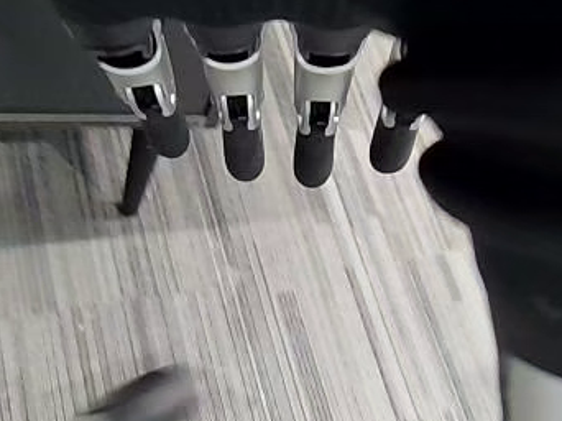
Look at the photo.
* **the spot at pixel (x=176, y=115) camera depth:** 161 millimetres.
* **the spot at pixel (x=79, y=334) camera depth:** 570 millimetres.
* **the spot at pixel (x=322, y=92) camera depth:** 150 millimetres.
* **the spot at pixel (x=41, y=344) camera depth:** 549 millimetres.
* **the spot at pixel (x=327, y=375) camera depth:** 673 millimetres.
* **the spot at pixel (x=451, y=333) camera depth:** 795 millimetres.
